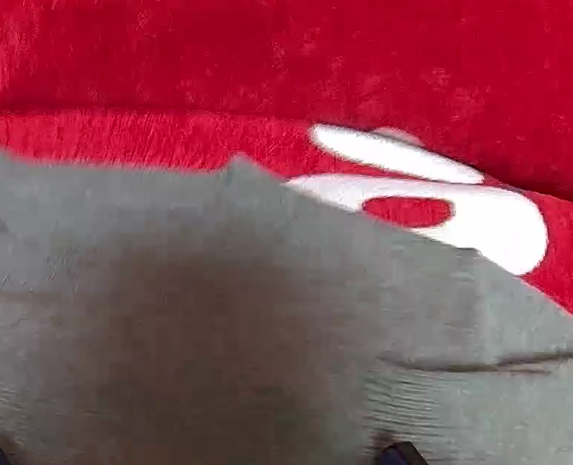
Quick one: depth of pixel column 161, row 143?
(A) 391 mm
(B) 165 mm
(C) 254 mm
(B)
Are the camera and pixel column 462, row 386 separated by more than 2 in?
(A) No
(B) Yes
(B)
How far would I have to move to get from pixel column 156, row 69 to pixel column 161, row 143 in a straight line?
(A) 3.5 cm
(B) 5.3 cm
(B)
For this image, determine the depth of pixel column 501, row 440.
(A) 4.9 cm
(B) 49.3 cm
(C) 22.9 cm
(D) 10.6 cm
(D)
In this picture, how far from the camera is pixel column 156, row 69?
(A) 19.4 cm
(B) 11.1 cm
(A)
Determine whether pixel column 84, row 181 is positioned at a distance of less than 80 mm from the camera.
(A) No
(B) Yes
(A)
